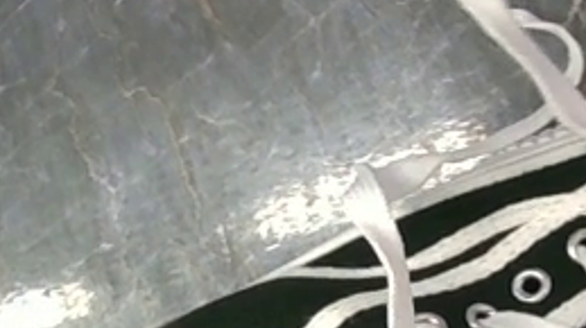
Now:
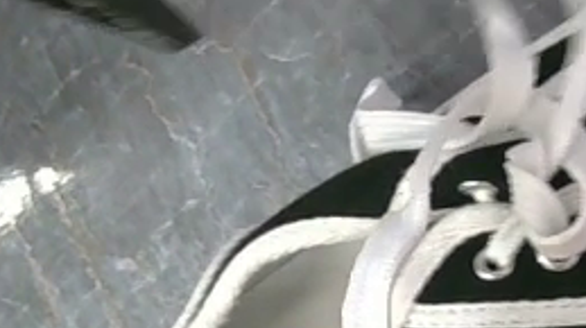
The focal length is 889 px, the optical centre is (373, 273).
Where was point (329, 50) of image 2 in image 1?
[257, 122]
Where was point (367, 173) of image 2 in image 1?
[274, 301]
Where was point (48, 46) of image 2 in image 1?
out of view
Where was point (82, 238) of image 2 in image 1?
out of view
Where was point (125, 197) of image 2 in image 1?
[39, 227]
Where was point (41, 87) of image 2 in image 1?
out of view
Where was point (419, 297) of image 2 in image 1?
out of view
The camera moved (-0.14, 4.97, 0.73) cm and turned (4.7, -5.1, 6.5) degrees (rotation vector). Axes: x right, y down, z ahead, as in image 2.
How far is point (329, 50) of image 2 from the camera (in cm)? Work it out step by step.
In image 1: (257, 122)
Lens distortion: small
Corrected for the turn = (257, 122) rotated by (-4.7, 5.1, -6.5) degrees = (325, 206)
Parallax in y = 206 - 50 = 156 px
Pixels from centre = 206 - 273 = -67 px
Depth = (focal length × move down - pixels from centre × move ahead) / parallax = (889 × 4.97 - (-67) × 0.73) / 156 = (4418.33 - (-48.91)) / 156 = 4467.24 / 156 = 28.6 cm
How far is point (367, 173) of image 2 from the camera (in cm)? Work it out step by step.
In image 1: (274, 301)
Lens distortion: small
Corrected for the turn = (274, 301) rotated by (-4.7, 5.1, -6.5) degrees = (361, 380)
Parallax in y = 380 - 173 = 207 px
Pixels from centre = 380 - 273 = 107 px
Depth = (focal length × move down - pixels from centre × move ahead) / parallax = (889 × 4.97 - 107 × 0.73) / 207 = (4418.33 - 78.11) / 207 = 4340.22 / 207 = 21.0 cm
